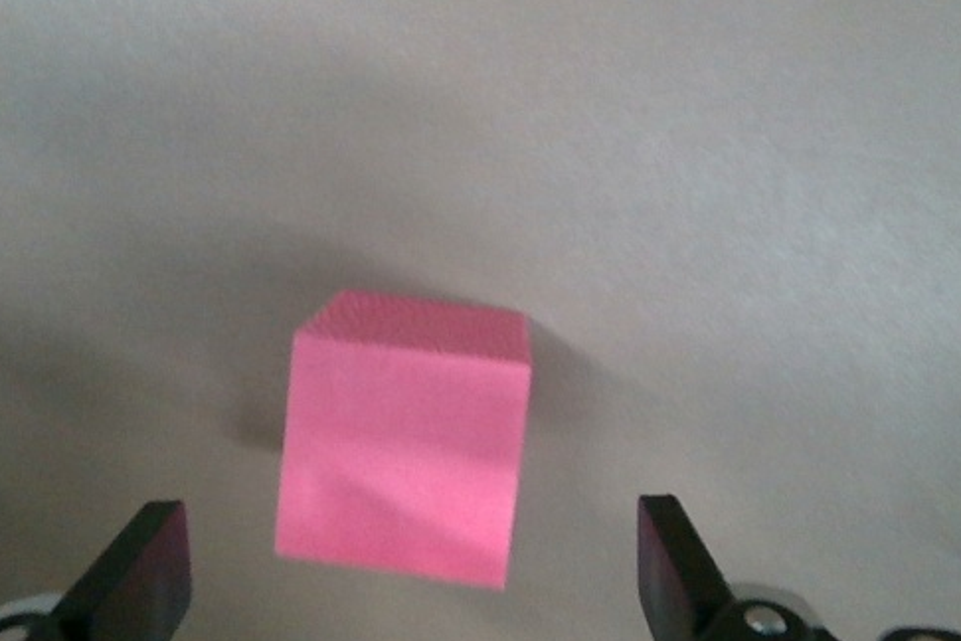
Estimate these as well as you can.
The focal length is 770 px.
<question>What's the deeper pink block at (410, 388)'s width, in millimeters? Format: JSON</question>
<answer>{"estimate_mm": 58}</answer>
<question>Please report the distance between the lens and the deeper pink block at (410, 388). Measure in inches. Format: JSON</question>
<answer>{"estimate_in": 7.4}</answer>
